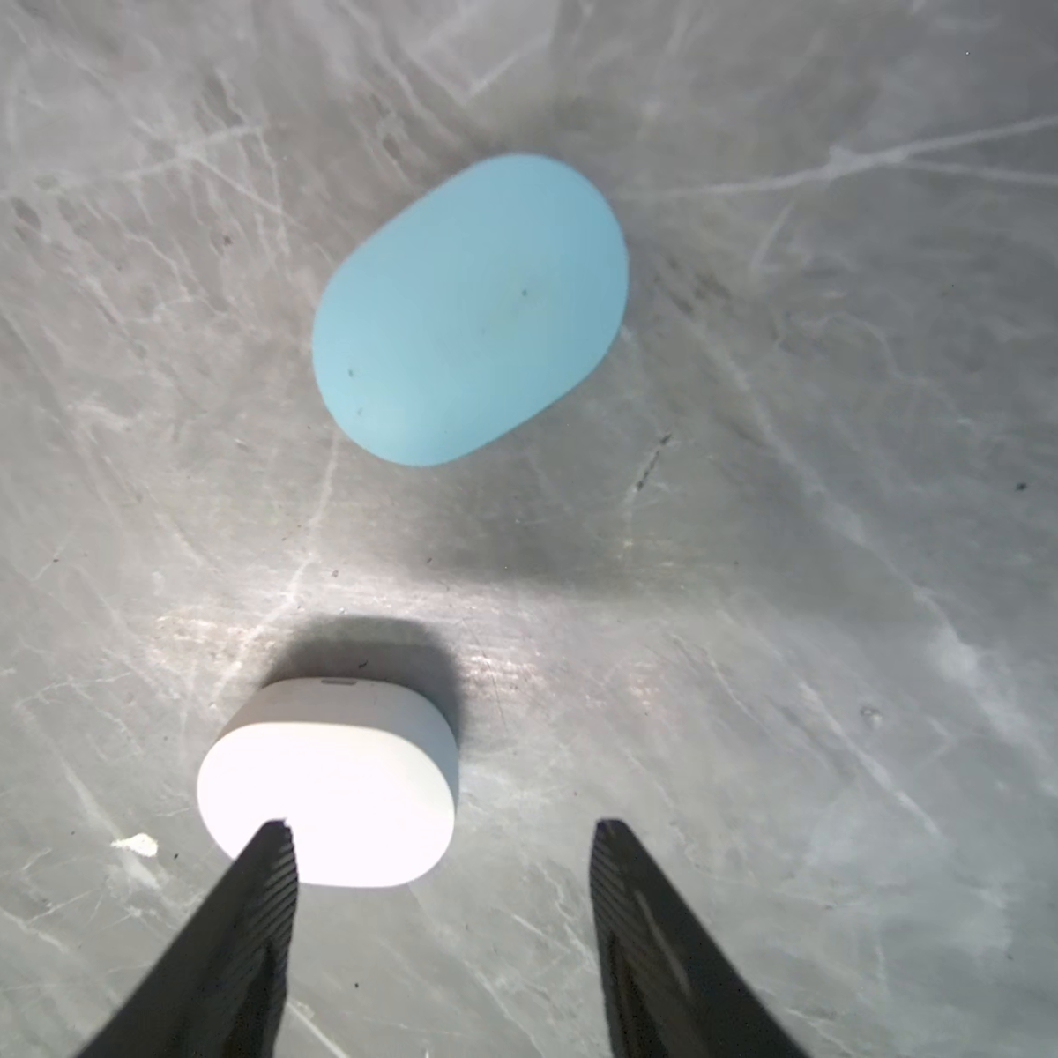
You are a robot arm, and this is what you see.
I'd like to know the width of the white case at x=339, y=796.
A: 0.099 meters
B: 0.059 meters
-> B: 0.059 meters
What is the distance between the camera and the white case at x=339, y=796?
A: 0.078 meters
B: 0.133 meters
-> B: 0.133 meters
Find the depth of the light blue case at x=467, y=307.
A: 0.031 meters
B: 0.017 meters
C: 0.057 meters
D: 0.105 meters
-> D: 0.105 meters
